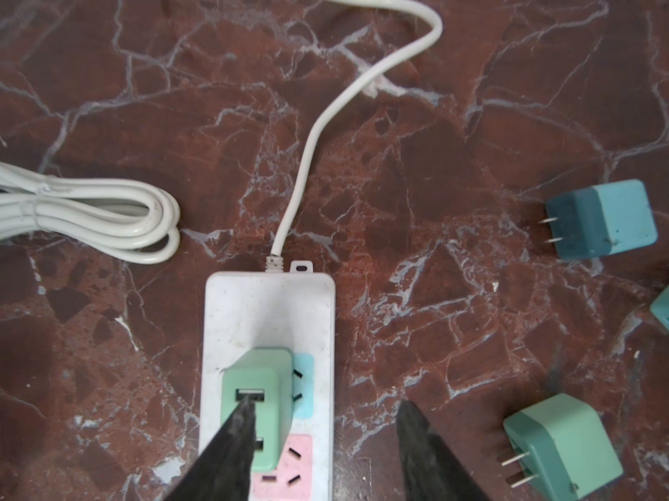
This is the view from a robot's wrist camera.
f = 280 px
### Does the mint-green plug near (254,390) sit beyond the 0.07 metres mark from the camera? Answer in JSON.
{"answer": true}

### What's the distance from my viewpoint to the white power strip near (270,304) (m)? Answer in JSON.
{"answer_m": 0.167}

### What is the direct line distance between the mint-green plug near (254,390) and the white power strip near (270,304) (m)? Answer in JSON.
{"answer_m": 0.054}

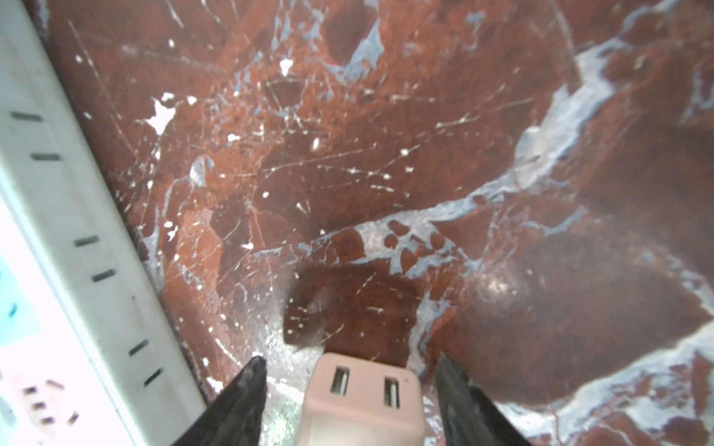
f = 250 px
### Does the pink two-port plug near (361,398) sit beyond the 0.055 metres mark from the camera? Answer in JSON.
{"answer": true}

### What's the distance from my viewpoint to the surface at (427,94) (m)? Answer in JSON.
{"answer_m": 0.078}

### What is the direct line distance between the pink two-port plug near (361,398) and the surface at (389,76) (m)? Answer in JSON.
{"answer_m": 0.097}

